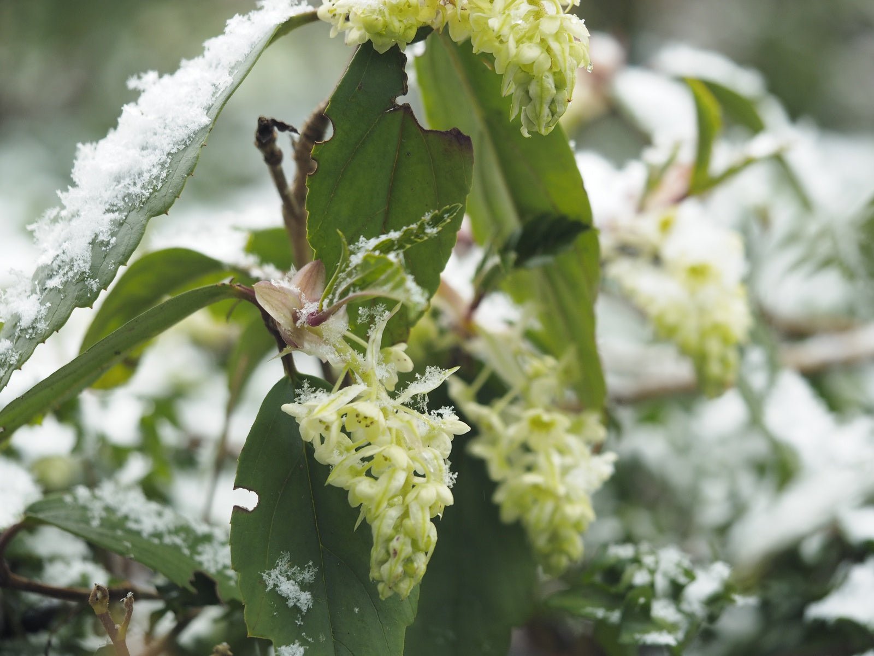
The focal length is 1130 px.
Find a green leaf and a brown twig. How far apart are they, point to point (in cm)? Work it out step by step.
Green leaf: pixel (521, 198), depth: about 20.4 cm
Brown twig: pixel (301, 174), depth: about 18.6 cm
Gap in the image plane: about 3.7 cm
Depth gap = 20.4 - 18.6 = 1.8 cm
Distance = sqrt(gap in the image plane^2 + depth gap^2) = sqrt(3.7^2 + 1.8^2) = 4.1 cm
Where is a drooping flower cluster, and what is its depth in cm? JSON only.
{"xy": [382, 448], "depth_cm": 15.6}
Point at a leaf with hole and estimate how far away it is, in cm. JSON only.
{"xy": [385, 171], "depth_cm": 17.2}
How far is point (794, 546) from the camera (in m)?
0.27
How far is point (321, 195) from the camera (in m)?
0.17
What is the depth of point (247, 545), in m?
0.16
